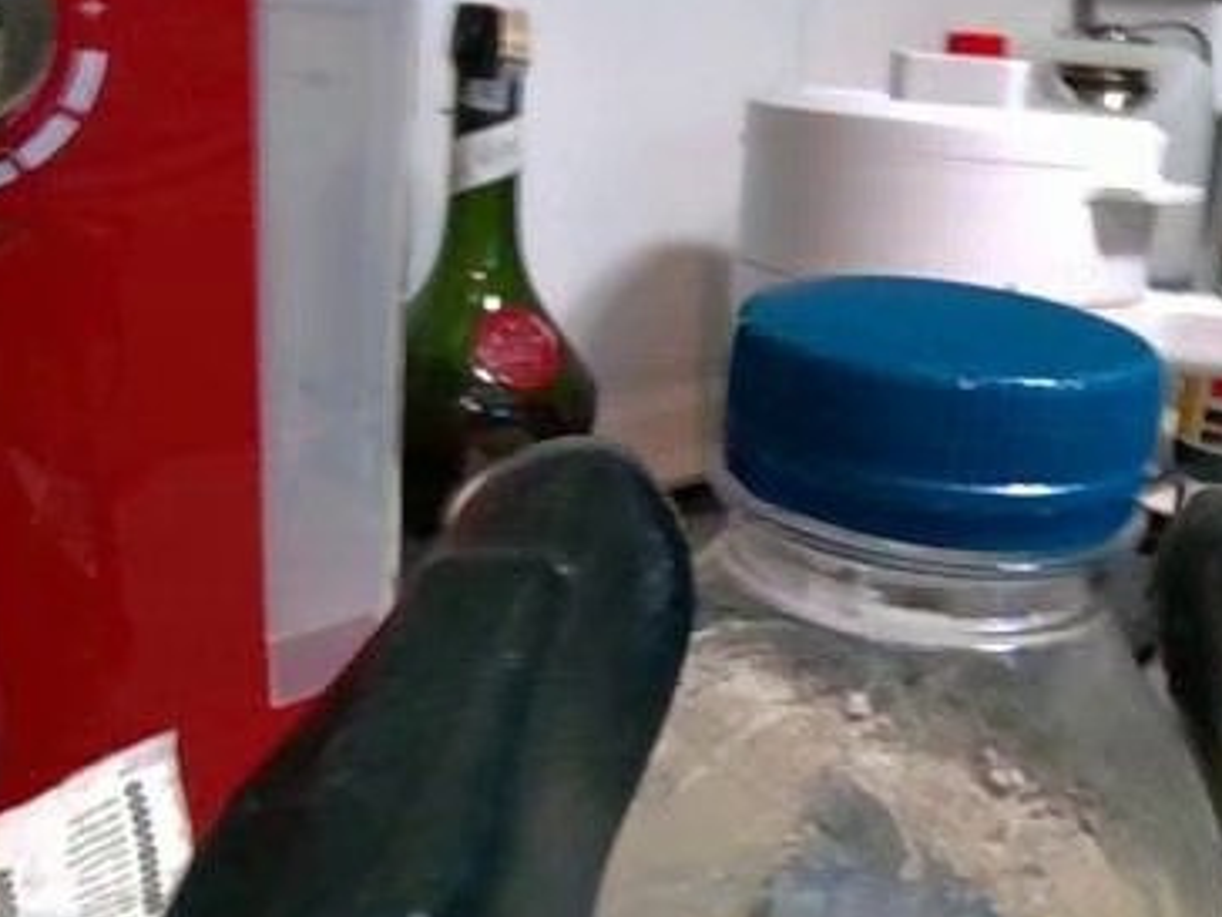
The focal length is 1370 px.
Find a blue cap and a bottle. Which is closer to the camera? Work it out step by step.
Blue cap: at (904, 408), depth: about 9.0 cm
Bottle: at (495, 387), depth: about 52.8 cm
Compare the depths: 9.0 < 52.8
Answer: blue cap
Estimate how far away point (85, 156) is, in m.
0.296
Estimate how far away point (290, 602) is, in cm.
36.1
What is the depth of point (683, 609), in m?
0.097
